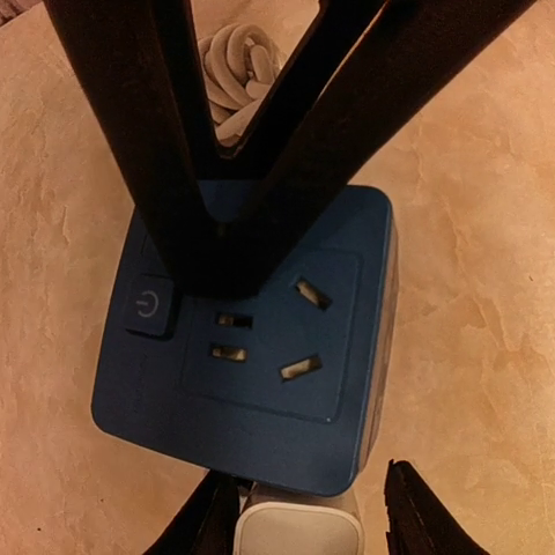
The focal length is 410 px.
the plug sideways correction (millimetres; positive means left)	3
